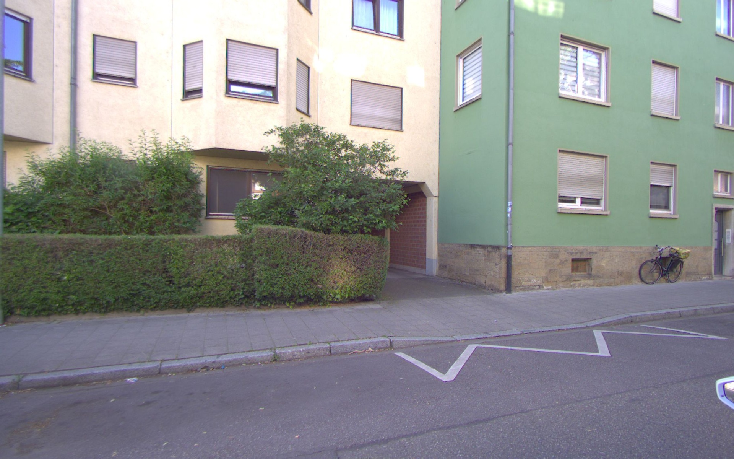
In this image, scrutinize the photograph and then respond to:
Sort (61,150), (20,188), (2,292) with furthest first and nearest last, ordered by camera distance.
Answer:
(61,150)
(20,188)
(2,292)

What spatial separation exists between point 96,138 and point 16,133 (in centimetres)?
136

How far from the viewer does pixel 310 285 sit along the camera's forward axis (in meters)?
7.22

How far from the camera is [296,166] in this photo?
767cm

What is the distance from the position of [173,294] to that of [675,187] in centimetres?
1449

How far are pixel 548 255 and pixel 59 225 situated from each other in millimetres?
10867

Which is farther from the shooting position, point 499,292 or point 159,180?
point 499,292

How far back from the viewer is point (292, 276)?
6966mm

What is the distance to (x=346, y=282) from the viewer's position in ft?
24.2

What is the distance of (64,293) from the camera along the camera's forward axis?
602 cm

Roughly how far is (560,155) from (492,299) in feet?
15.2

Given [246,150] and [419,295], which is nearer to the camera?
[419,295]

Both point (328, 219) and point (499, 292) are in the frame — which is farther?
point (499, 292)

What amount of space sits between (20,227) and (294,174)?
4.77 meters

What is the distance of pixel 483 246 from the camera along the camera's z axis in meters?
9.96

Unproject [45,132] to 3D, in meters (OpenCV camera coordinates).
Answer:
(-7.15, -2.10, 8.29)

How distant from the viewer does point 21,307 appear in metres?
5.76

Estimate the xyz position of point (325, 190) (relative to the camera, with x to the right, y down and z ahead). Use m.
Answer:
(-0.87, -0.79, 7.36)

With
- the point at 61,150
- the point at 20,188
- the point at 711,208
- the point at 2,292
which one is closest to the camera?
the point at 2,292

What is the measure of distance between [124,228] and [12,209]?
1680 mm

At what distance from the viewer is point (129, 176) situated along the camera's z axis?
744 cm

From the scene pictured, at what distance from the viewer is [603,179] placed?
35.5ft

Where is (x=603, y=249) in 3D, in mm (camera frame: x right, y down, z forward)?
(6706, 484, 10791)
